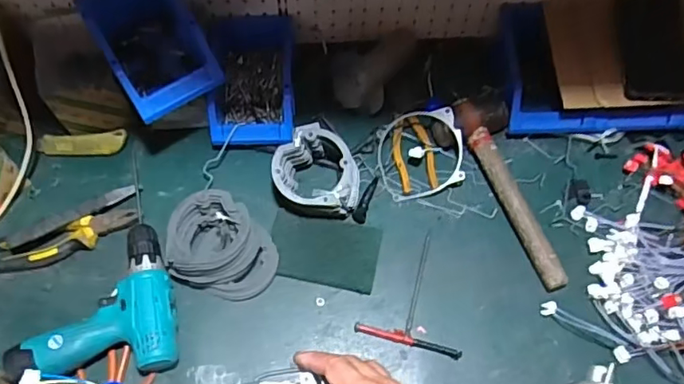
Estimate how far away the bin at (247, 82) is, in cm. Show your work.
Opposite edges: (250, 15), (250, 146)
Physical size across the view ≈ 18.9 cm
Size in pixels = 146 - 15 = 131 px
Focal length ≈ 560 px
Depth = focal length · physical size / size in pixels = 560 · 18.9 / 131 = 80.8 cm
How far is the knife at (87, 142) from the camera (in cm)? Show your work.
Opposite edges: (36, 147), (126, 140)
Physical size across the view ≈ 13.0 cm
Size in pixels = √((126 - 36)² + (147 - 140)²) = 90 px
Depth = focal length · physical size / size in pixels = 560 · 13.0 / 90 = 80.9 cm
